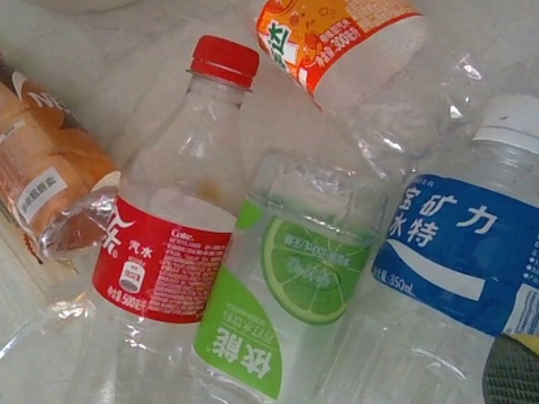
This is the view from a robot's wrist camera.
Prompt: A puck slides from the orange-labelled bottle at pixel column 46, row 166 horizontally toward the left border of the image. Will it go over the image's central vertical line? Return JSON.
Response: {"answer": "no"}

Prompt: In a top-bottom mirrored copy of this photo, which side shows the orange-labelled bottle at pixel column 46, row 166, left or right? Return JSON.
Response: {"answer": "left"}

